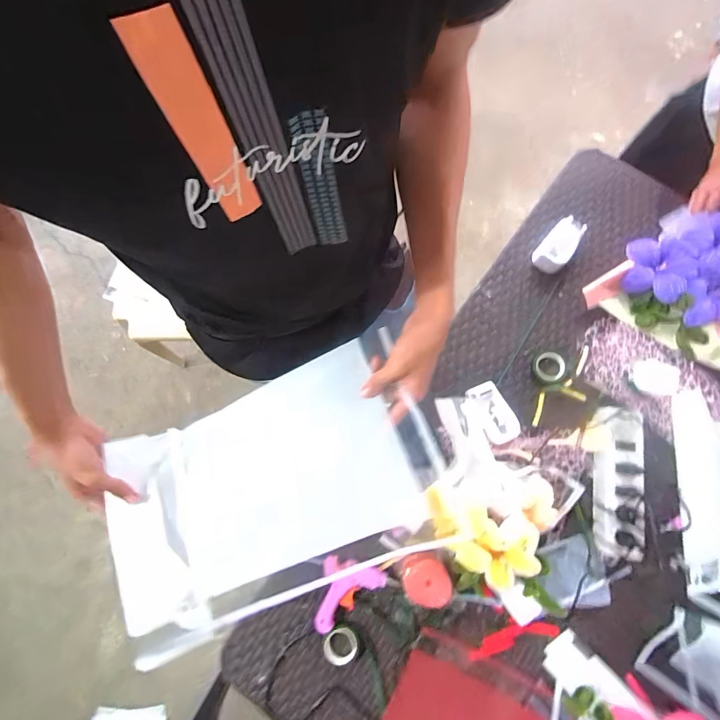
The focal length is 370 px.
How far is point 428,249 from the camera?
420 millimetres

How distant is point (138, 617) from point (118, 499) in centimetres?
15.3

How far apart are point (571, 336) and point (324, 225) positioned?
1.931ft

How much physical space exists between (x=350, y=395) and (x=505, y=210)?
1.451 metres

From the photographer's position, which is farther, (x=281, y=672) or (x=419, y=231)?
(x=281, y=672)

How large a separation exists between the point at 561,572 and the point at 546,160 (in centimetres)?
170.4

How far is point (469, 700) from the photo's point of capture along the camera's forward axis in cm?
66.5

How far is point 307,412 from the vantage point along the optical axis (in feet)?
2.133

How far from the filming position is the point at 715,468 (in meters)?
0.646

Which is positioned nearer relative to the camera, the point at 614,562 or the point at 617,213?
the point at 614,562

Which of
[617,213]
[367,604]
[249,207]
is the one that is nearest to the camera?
[249,207]

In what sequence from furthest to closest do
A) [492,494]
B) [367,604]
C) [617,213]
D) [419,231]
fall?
1. [617,213]
2. [367,604]
3. [492,494]
4. [419,231]

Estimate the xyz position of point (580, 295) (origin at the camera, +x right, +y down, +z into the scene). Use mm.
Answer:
(422, -123, 713)

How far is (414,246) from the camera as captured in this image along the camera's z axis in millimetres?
441

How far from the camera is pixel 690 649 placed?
68.4 cm

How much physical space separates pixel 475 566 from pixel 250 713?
171.7 cm

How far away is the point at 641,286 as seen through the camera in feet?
2.254

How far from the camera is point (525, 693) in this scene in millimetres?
666

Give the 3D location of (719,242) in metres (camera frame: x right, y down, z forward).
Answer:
(0.623, -0.204, 0.645)

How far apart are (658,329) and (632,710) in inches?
23.55

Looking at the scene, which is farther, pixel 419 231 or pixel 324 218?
pixel 419 231

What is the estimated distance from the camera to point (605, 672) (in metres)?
0.542

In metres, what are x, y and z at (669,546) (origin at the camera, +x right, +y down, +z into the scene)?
(0.548, 0.329, 0.658)
